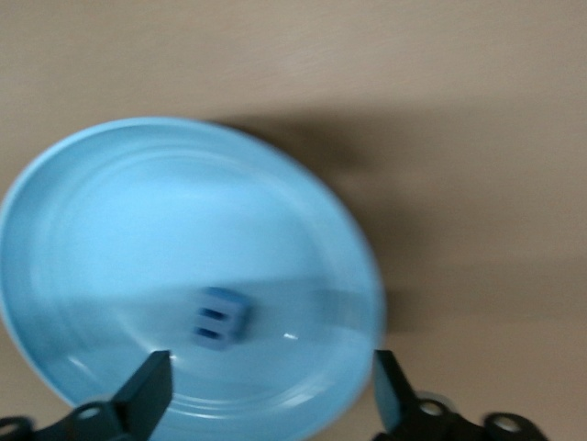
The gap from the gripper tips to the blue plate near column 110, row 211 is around 111 millimetres.
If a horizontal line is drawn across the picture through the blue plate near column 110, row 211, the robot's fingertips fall below it.
